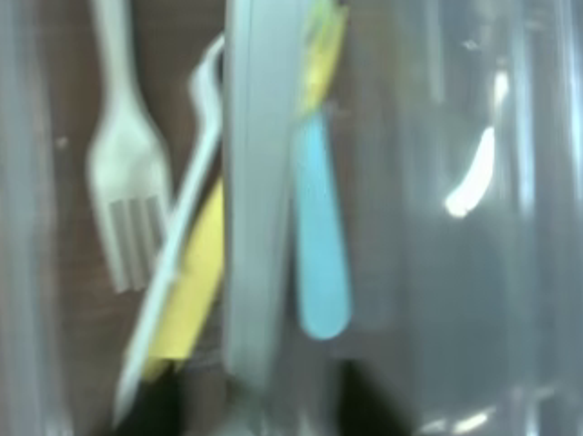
remaining gripper advance to the fork at (129, 176)? I need it in cm. Roughly is fine. Answer in JSON. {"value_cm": 12}
Is the fork at (129, 176) leftwards compared to the claw? Answer in JSON. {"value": true}
